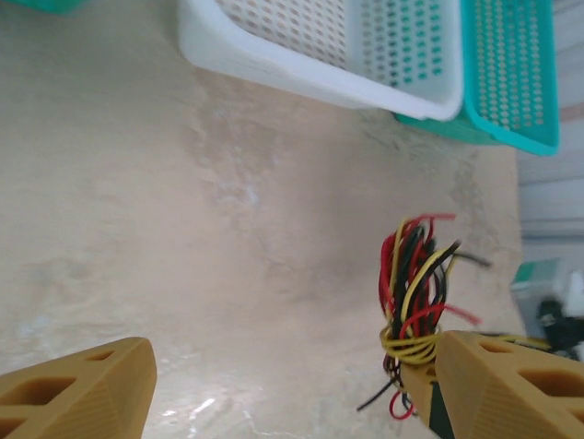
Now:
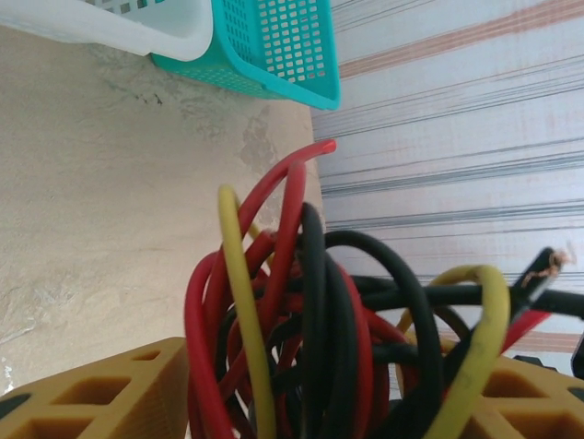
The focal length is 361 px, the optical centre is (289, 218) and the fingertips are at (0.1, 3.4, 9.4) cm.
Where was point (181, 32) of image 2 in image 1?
[438, 99]
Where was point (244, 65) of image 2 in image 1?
[480, 120]
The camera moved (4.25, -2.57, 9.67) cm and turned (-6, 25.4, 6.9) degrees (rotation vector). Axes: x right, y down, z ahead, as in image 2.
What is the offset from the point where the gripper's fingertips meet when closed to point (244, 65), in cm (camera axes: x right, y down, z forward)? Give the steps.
Same point in image 1: (480, 120)
Lens distortion: too large to triangulate
Estimated depth ≈ 28.1 cm
Right of the camera = (x − centre x) × depth ÷ focal length = (244 − 289) × 28.1 ÷ 361 = -3.5 cm
Down from the camera = (y − centre y) × depth ÷ focal length = (65 − 218) × 28.1 ÷ 361 = -11.9 cm
From the fingertips = (right, down, depth) − fingertips = (-3.5, -11.9, 28.1) − (0.1, 3.4, 9.4) = (-3.6, -15.3, 18.7) cm
If I closed now, would that point be between the fingertips? no
